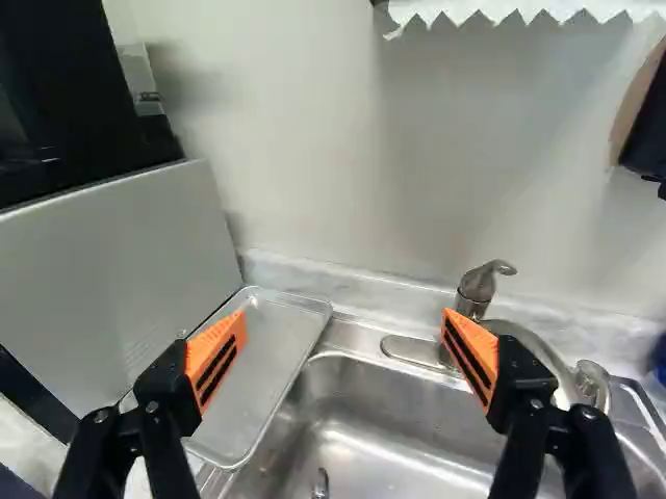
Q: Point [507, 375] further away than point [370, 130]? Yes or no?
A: no
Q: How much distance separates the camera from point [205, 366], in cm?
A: Estimated at 12.7 centimetres.
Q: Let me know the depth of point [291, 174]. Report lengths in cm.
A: That's 45.7 centimetres.
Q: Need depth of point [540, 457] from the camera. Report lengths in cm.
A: It's about 8.2 centimetres away.
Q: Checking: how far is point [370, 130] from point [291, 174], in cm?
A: My estimate is 16.5 centimetres.
